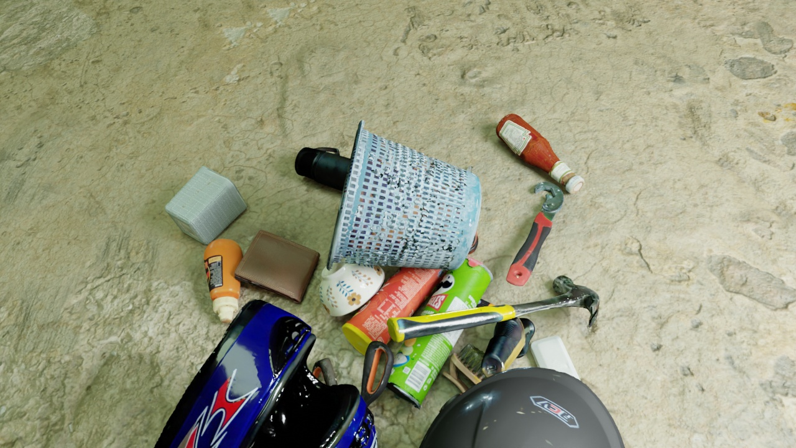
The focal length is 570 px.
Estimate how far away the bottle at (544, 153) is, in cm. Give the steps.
Opposite edges: (500, 120), (579, 189)
Actual size across the view: about 19.9 cm
Apparent size = sqrt((579 - 500)^2 + (189 - 120)^2) = 105 px
Distance from the camera = focal length * actual size / apparent size = 570 * 19.9 / 105 = 108.0 cm
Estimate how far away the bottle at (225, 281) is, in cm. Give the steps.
Opposite edges: (226, 238), (220, 321)
Actual size across the view: about 14.3 cm
Apparent size = sqrt((226 - 220)^2 + (321 - 238)^2) = 83 px
Distance from the camera = focal length * actual size / apparent size = 570 * 14.3 / 83 = 98.2 cm
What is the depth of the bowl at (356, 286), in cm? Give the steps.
Opposite edges: (320, 283), (383, 283)
Actual size across the view: about 10.2 cm
Apparent size = 383 - 320 = 63 px
Distance from the camera = focal length * actual size / apparent size = 570 * 10.2 / 63 = 92.3 cm
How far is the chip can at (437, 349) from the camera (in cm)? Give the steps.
Opposite edges: (475, 260), (398, 395)
Actual size across the view: about 23.6 cm
Apparent size = sqrt((475 - 398)^2 + (395 - 260)^2) = 155 px
Distance from the camera = focal length * actual size / apparent size = 570 * 23.6 / 155 = 86.8 cm
